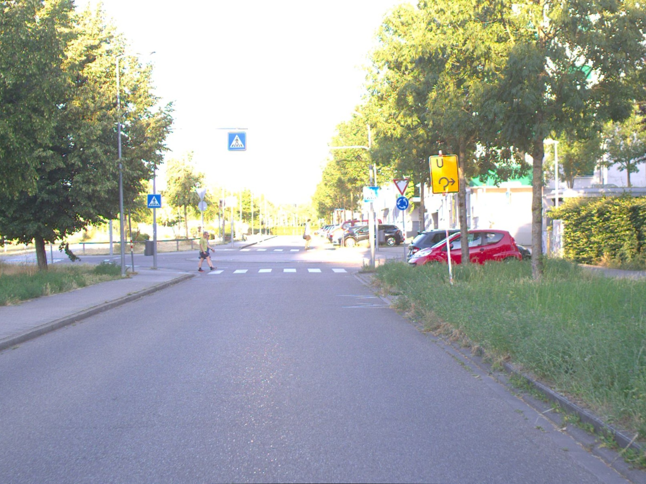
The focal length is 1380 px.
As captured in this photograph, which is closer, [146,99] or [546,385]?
[546,385]

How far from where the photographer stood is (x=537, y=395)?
12.5 metres

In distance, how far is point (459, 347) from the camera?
18.3 metres

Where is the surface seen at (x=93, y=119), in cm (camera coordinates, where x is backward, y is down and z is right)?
(-4410, -389, -734)

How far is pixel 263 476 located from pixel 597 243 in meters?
38.9

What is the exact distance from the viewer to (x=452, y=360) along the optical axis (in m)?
16.5

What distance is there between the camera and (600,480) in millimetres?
8558

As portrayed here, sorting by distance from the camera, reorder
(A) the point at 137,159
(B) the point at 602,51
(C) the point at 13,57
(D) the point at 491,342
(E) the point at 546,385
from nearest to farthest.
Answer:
(E) the point at 546,385 → (D) the point at 491,342 → (B) the point at 602,51 → (C) the point at 13,57 → (A) the point at 137,159

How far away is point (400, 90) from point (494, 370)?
22.9 metres

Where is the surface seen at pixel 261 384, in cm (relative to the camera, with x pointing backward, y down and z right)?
(-1370, 140, -61)

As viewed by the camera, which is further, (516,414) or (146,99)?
(146,99)

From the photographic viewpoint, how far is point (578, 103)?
25.5m

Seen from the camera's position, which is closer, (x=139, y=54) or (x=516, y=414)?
(x=516, y=414)

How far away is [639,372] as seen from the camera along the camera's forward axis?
10100 millimetres

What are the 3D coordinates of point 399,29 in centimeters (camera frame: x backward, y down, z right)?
(-3839, -588, 211)

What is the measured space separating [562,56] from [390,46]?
15244 mm

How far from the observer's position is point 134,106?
45.5 metres

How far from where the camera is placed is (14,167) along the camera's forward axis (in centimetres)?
2849

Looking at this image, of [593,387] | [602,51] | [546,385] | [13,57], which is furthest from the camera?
[13,57]

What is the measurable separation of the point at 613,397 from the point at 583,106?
13.9 meters

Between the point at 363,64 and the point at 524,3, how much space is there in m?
13.6

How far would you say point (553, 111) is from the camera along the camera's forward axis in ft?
79.5

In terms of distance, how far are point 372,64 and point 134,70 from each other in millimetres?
10292
